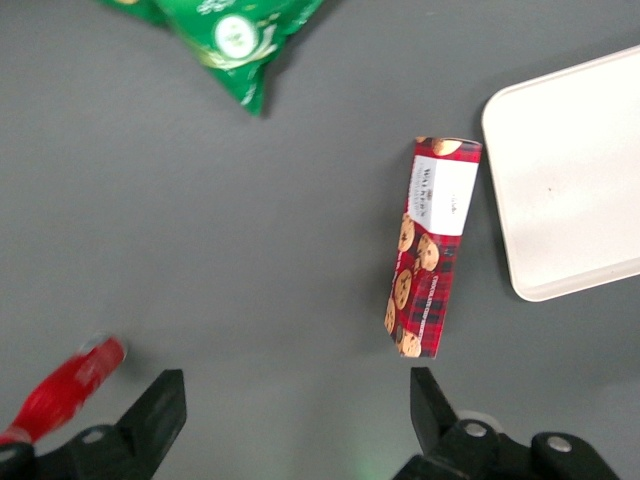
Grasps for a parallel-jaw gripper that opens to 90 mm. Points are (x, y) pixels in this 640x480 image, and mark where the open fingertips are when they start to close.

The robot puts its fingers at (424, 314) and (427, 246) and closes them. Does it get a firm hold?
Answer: No

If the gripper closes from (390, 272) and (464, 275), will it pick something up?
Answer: Yes

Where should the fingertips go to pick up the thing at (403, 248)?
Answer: [[398, 228], [469, 254]]

